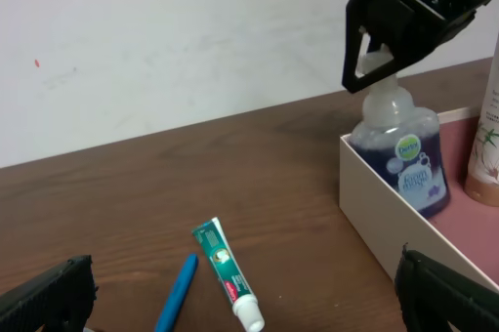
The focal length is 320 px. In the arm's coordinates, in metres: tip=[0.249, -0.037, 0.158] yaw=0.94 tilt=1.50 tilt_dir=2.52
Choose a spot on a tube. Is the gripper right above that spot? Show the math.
Tube: at (228, 272)
Where the gripper would land: below the picture
Error right in the picture ≈ -0.029 m
Error up in the picture ≈ 0.126 m
Picture right, in the arm's axes = (cos(yaw), sin(yaw)) = (cos(0.94), sin(0.94)) = (0.590, 0.808)
Picture up, in the arm's axes = (-sin(yaw), cos(yaw)) = (-0.808, 0.590)
Move = error right × picture right + error up × picture up = -0.029 × (0.590, 0.808) + 0.126 × (-0.808, 0.590) = (-0.119, 0.051) m
Goal = tip + move = (0.249, -0.037) + (-0.119, 0.051) = (0.130, 0.014) m
Distance to move = √((-0.119)² + 0.051²) = 0.129 m
Lined up (within 0.02 m)? 0.129 ≥ 0.02, so no
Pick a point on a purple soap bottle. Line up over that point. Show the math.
Purple soap bottle: at (404, 155)
Where the gripper would land: below the picture
Error right in the picture ≈ 0.134 m
Error up in the picture ≈ 0.168 m
Picture right, in the arm's axes = (cos(yaw), sin(yaw)) = (cos(0.94), sin(0.94)) = (0.590, 0.808)
Picture up, in the arm's axes = (-sin(yaw), cos(yaw)) = (-0.808, 0.590)
Move = error right × picture right + error up × picture up = 0.134 × (0.590, 0.808) + 0.168 × (-0.808, 0.590) = (-0.057, 0.207) m
Goal = tip + move = (0.249, -0.037) + (-0.057, 0.207) = (0.192, 0.170) m
Distance to move = √((-0.057)² + 0.207²) = 0.215 m
Already lined up (within 0.02 m)? 0.215 ≥ 0.02, so no
